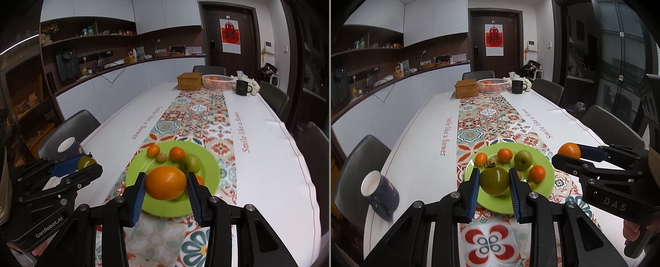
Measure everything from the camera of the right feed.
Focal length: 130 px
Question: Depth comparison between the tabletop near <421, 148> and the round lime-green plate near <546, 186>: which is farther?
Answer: the tabletop

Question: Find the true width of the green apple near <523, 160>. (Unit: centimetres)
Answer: 4.7 cm

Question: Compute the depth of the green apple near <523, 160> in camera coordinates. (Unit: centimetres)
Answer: 29.6 cm

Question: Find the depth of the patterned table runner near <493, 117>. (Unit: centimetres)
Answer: 57.6 cm

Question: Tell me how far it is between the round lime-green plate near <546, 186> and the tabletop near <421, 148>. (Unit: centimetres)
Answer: 42.2 cm

